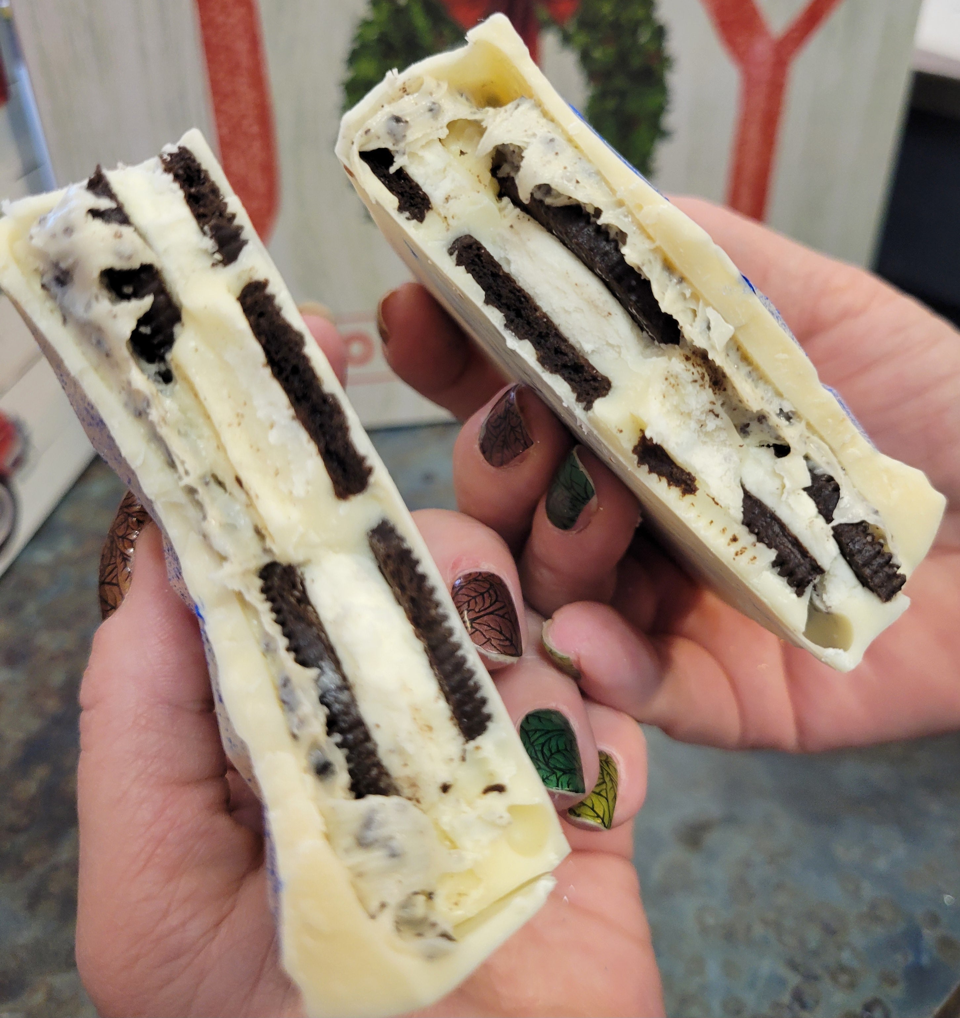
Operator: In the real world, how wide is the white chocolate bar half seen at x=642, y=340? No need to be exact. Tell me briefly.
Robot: It's about 43 mm across.
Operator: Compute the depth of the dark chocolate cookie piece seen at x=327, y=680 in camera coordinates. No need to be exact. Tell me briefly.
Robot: Roughly 175 mm from the viewpoint.
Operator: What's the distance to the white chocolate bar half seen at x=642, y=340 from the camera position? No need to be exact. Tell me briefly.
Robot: Roughly 201 mm.
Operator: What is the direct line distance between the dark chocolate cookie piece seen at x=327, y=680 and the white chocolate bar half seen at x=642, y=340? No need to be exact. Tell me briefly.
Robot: roughly 86 mm
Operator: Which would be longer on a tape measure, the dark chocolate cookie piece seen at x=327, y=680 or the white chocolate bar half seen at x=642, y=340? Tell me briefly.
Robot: The white chocolate bar half.
